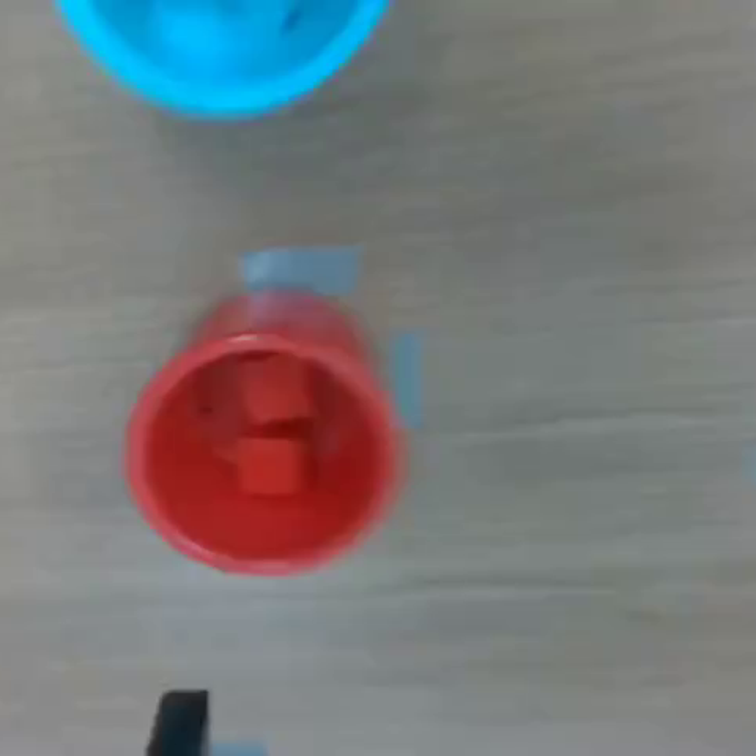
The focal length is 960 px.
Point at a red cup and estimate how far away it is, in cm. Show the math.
Position in the image: (262, 463)
Edge pixels: (175, 546), (363, 341)
Apparent size = sqrt((363 - 175)^2 + (546 - 341)^2) = 278 px
Actual size ≈ 10.9 cm
Distance from the camera = focal length * actual size / apparent size = 960 * 10.9 / 278 = 37.6 cm
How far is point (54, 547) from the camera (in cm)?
44.1
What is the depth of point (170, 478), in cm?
36.6
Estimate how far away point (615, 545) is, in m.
0.431
